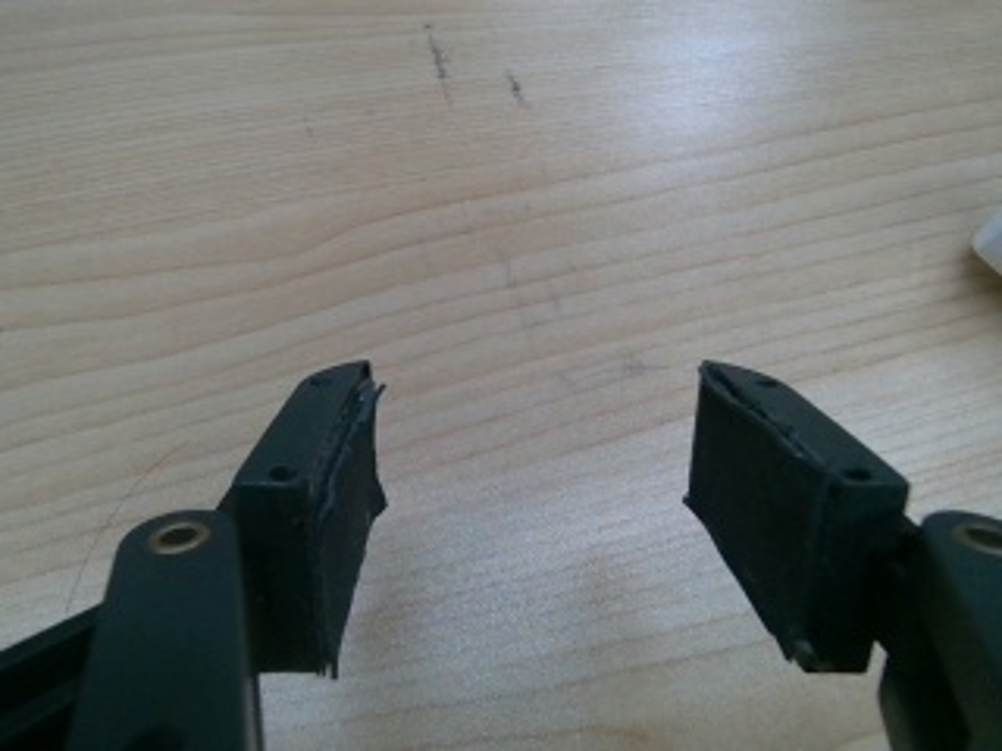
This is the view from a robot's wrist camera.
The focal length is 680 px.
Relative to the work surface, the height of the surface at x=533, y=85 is 0.0 inches.
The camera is 5.2 inches above the work surface.
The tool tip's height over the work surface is 1.4 inches.
